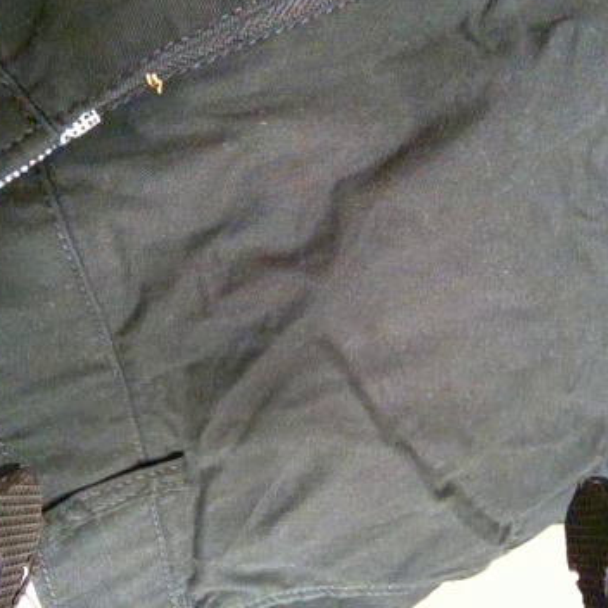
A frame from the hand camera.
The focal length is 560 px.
**In a list sorted by decreasing x-coordinate, would an object exactly at the image centre come before or after the black fabric at [422, 272]?**
After

**Would panning the wrist camera slightly left bring the black fabric at [422, 272] nearer the image centre?**
No

